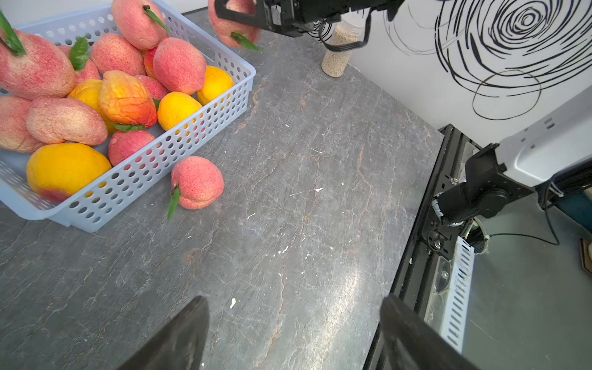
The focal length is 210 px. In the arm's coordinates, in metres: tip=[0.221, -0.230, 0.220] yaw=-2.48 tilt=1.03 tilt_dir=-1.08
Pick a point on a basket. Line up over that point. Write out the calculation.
Basket: at (93, 206)
Going straight down, the gripper lands at: (250, 312)
Error right in the image ~ -0.193 m
Error up in the image ~ 0.099 m
Image right, in the arm's axes = (cos(yaw), sin(yaw)) = (cos(-2.48), sin(-2.48)) = (-0.789, -0.614)
Image up, in the arm's axes = (-sin(yaw), cos(yaw)) = (0.614, -0.789)
Move = error right * image right + error up * image up = -0.193 * (-0.789, -0.614) + 0.099 * (0.614, -0.789) = (0.213, 0.040) m
Goal = tip + move = (0.221, -0.230) + (0.213, 0.040) = (0.434, -0.190) m
Distance to move = sqrt(0.213**2 + 0.040**2) = 0.217 m
Lined up to begin with (within 0.02 m)? 0.217 >= 0.02, so no
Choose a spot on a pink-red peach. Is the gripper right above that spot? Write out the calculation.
Pink-red peach: at (196, 174)
Going straight down, the gripper lands at: (250, 312)
Error right in the image ~ -0.092 m
Error up in the image ~ 0.152 m
Image right, in the arm's axes = (cos(yaw), sin(yaw)) = (cos(-2.48), sin(-2.48)) = (-0.789, -0.614)
Image up, in the arm's axes = (-sin(yaw), cos(yaw)) = (0.614, -0.789)
Move = error right * image right + error up * image up = -0.092 * (-0.789, -0.614) + 0.152 * (0.614, -0.789) = (0.166, -0.063) m
Goal = tip + move = (0.221, -0.230) + (0.166, -0.063) = (0.387, -0.293) m
Distance to move = sqrt(0.166**2 + (-0.063)**2) = 0.178 m
Lined up (within 0.02 m)? 0.178 >= 0.02, so no
